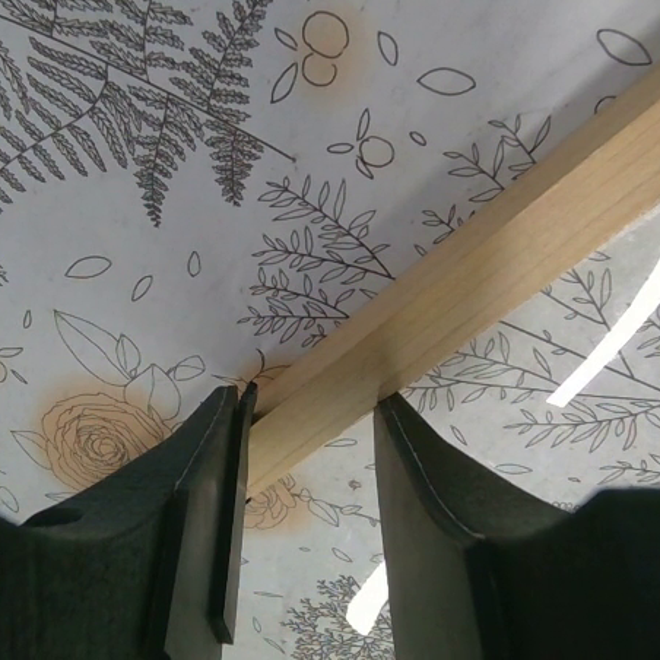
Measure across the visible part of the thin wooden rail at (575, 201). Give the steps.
Real span: about 2.0 cm
Opposite edges: (545, 159), (605, 242)
Span in pixels = sqrt((605 - 545)^2 + (242 - 159)^2) = 102 px
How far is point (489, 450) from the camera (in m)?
0.161
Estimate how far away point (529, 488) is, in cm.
16.6
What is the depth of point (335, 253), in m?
0.139
